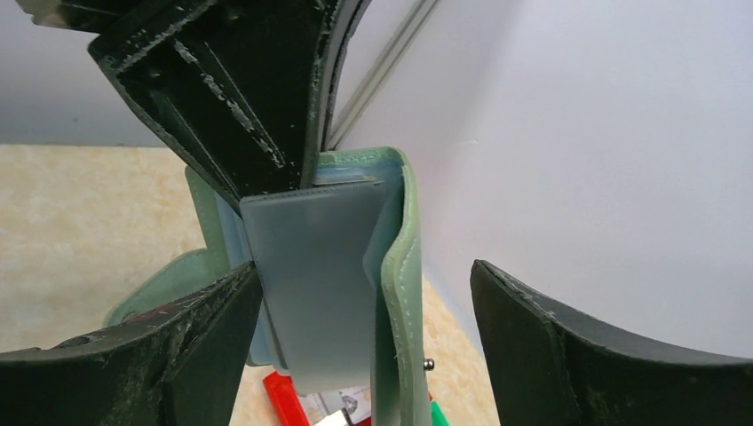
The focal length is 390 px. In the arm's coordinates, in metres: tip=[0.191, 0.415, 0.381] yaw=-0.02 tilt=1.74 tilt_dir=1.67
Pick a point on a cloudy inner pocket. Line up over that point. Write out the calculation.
Cloudy inner pocket: pixel (311, 284)
Where the gripper would land: below the image
Offset right in the image ≈ -0.017 m
Offset up in the image ≈ -0.007 m (measured in the arm's xy plane; from this camera angle, the point appears above the landing spot)
Image right, in the arm's axes = (cos(yaw), sin(yaw)) = (cos(-0.02), sin(-0.02)) = (1.000, -0.020)
Image up, in the arm's axes = (-sin(yaw), cos(yaw)) = (0.020, 1.000)
Move = offset right × image right + offset up × image up = -0.017 × (1.000, -0.020) + (-0.007) × (0.020, 1.000) = (-0.017, -0.007) m
Target = tip + move = (0.191, 0.415) + (-0.017, -0.007) = (0.174, 0.408) m
Length of the move = √((-0.017)² + (-0.007)²) = 0.018 m
Lined up before the move (within 0.02 m)? 0.018 < 0.02, so yes
